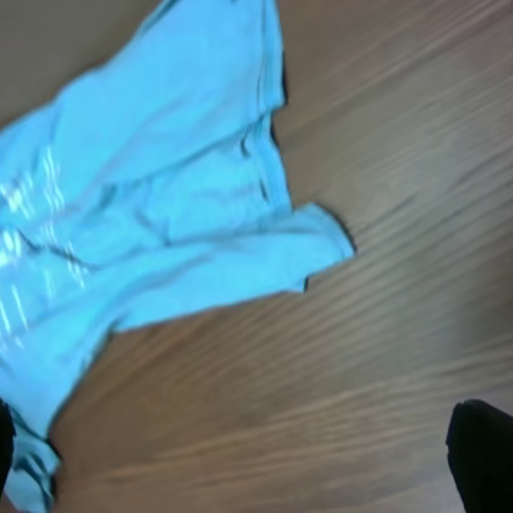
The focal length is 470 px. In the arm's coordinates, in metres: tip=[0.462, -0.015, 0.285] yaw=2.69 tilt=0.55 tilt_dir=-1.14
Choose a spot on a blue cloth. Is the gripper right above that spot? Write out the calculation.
Blue cloth: at (107, 224)
Where the gripper would land: (395, 266)
Offset right in the image ≈ -0.278 m
Offset up in the image ≈ 0.030 m
Image right, in the arm's axes = (cos(yaw), sin(yaw)) = (cos(2.69), sin(2.69)) = (-0.900, 0.436)
Image up, in the arm's axes = (-sin(yaw), cos(yaw)) = (-0.436, -0.900)
Move = offset right × image right + offset up × image up = -0.278 × (-0.900, 0.436) + 0.030 × (-0.436, -0.900) = (0.237, -0.148) m
Target = tip + move = (0.462, -0.015) + (0.237, -0.148) = (0.699, -0.163) m
Distance to move = √(0.237² + (-0.148)²) = 0.279 m
Lined up (within 0.02 m)? 0.279 ≥ 0.02, so no
